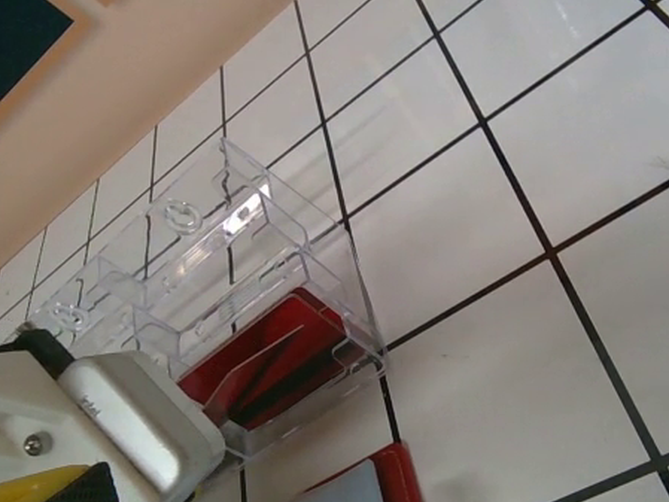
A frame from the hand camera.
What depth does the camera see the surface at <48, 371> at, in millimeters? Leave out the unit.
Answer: 148
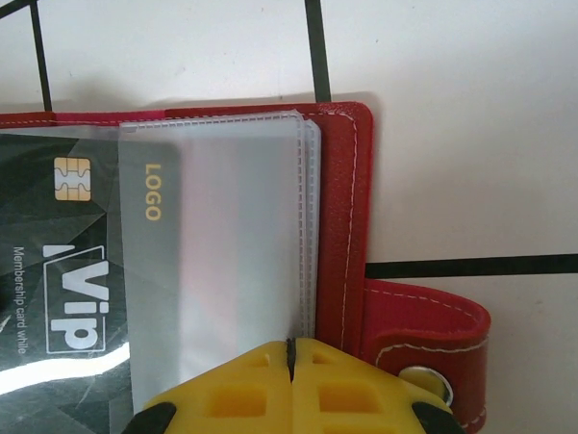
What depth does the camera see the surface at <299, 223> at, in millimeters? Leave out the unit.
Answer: 91
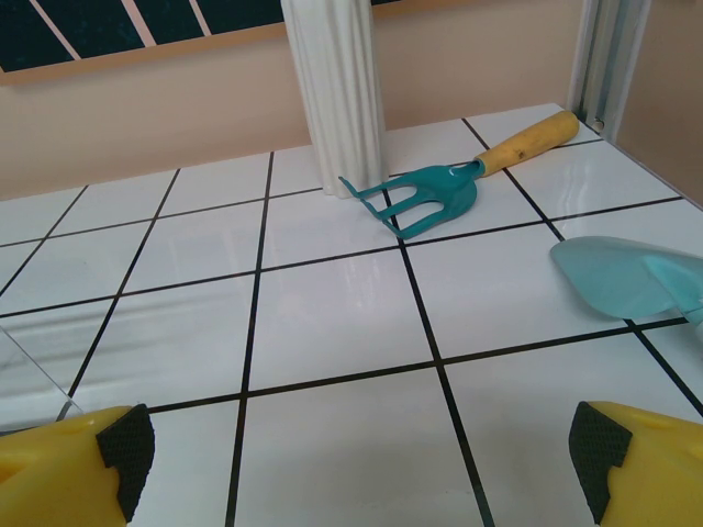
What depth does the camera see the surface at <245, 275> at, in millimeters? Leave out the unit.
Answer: 296
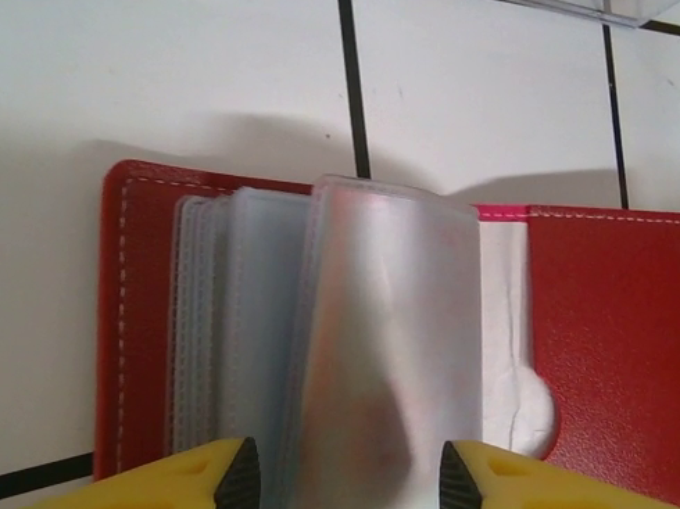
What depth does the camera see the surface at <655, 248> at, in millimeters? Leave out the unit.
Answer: 143
